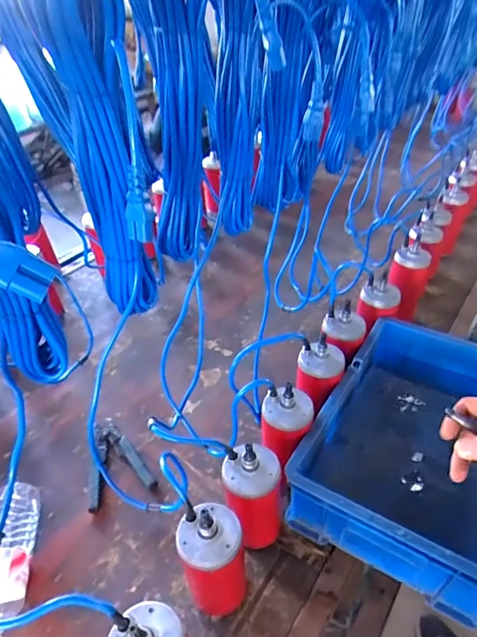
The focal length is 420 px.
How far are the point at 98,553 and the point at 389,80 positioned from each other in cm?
102.1

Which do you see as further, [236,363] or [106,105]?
[236,363]

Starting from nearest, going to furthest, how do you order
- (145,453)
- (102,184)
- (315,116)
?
(102,184), (315,116), (145,453)

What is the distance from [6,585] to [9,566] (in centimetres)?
3.8

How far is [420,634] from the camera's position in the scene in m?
1.033

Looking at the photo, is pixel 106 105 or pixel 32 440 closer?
pixel 106 105

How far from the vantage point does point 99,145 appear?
0.429 metres

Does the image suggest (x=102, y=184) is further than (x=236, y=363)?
No

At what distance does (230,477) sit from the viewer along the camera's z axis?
51.3 cm

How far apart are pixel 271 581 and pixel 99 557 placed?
0.849 feet

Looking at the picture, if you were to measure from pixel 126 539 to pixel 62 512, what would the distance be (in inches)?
4.56

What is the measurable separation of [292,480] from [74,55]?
19.77 inches

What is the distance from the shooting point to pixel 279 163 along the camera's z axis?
73.4 centimetres

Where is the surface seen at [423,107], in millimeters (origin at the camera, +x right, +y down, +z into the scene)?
(622, -695, 1440)

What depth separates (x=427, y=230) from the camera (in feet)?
3.355

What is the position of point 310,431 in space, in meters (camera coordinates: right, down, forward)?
(0.105, 0.165, 0.583)

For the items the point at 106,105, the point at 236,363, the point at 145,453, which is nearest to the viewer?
the point at 106,105

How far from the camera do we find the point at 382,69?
0.810 m

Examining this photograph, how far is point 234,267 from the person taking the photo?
1.217 metres

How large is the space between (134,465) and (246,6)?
661mm

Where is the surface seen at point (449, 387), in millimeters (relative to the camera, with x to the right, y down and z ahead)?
(402, 133, 767)

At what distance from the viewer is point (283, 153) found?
716 millimetres

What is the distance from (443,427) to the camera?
1.533 ft
